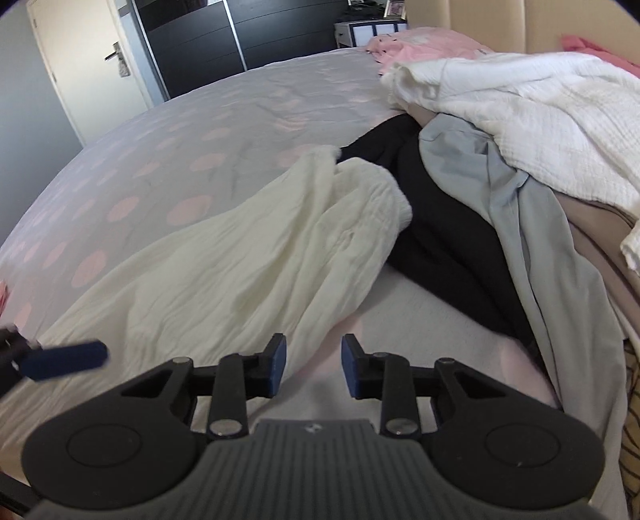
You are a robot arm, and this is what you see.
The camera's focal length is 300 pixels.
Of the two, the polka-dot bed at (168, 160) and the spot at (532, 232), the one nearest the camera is the spot at (532, 232).
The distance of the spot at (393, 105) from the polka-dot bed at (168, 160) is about 47 cm.
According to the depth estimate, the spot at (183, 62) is 178 cm from the camera.
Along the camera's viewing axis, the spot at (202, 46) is 171 cm out.
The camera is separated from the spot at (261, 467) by 4 cm.
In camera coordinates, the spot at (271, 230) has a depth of 23 cm.
